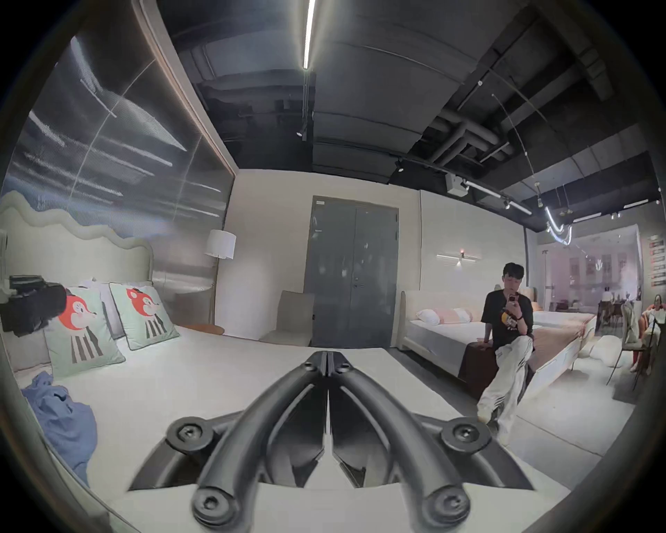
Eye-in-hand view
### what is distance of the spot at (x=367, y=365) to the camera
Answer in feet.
3.4 ft

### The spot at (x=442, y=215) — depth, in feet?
10.5 ft

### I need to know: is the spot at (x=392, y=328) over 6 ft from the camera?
yes

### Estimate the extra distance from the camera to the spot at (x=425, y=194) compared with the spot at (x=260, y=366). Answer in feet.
7.7 ft

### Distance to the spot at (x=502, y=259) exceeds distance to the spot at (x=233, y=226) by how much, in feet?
1.8 ft

